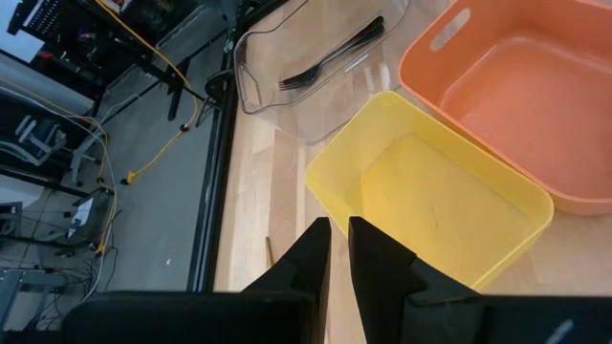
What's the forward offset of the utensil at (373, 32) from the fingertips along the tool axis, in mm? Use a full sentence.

Counting only the direction the gripper points, the utensil at (373, 32) is ahead of the jaw tips by 388 mm.

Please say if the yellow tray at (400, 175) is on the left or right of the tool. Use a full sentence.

In this image, the yellow tray at (400, 175) sits on the gripper's right.

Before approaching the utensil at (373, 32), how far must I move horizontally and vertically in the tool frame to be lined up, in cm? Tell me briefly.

The gripper should go 8.0 cm right and 9.8 cm up.

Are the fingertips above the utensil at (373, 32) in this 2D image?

No.

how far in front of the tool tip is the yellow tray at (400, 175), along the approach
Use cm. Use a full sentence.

Depth-wise, along the approach, the yellow tray at (400, 175) lies in front of the fingers by 22.1 cm.

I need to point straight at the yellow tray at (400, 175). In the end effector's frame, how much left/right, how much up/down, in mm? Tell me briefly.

Shift 88 mm right and 60 mm down.

